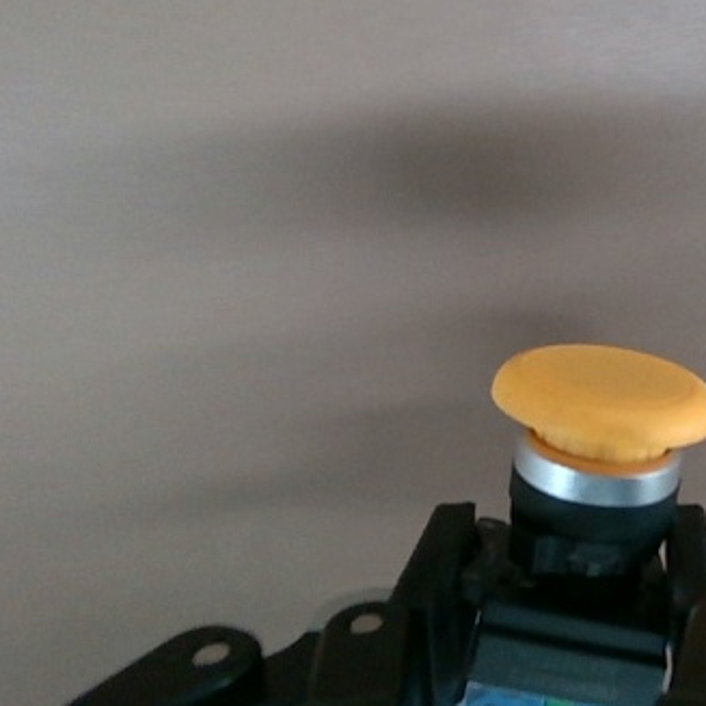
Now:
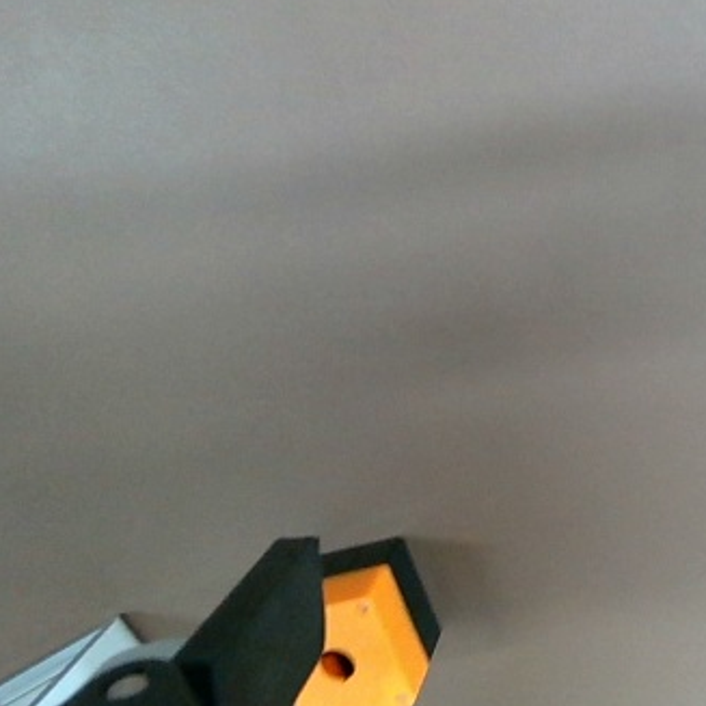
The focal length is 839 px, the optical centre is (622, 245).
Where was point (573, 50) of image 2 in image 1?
[65, 340]
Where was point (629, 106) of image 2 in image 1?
[184, 449]
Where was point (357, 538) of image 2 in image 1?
out of view
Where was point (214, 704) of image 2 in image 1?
on the gripper
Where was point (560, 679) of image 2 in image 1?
out of view
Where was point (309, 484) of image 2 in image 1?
out of view
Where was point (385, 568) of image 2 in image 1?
out of view
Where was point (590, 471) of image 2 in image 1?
out of view
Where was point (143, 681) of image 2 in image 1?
on the gripper
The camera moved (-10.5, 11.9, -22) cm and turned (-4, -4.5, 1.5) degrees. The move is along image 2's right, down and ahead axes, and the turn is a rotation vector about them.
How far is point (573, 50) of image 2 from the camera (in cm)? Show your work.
In image 1: (65, 340)
Lens distortion: too large to triangulate
Depth by eye ≈ 45.7 cm
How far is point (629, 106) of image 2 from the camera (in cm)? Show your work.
In image 1: (184, 449)
Lens distortion: small
With the camera's turn undone = (184, 449) rotated by (4, 4.5, -1.5) degrees = (275, 392)
Disparity in x = 275 - 629 = -354 px
Pixels from centre = 275 - 622 = -347 px
Depth = (focal length · move right - pixels from centre · move ahead) / disparity = (839 · (-10.5) - (-347) · (-22)) / (-354) = (-8809.5 - 7634) / (-354) = -16443.5 / (-354) = 46.5 cm
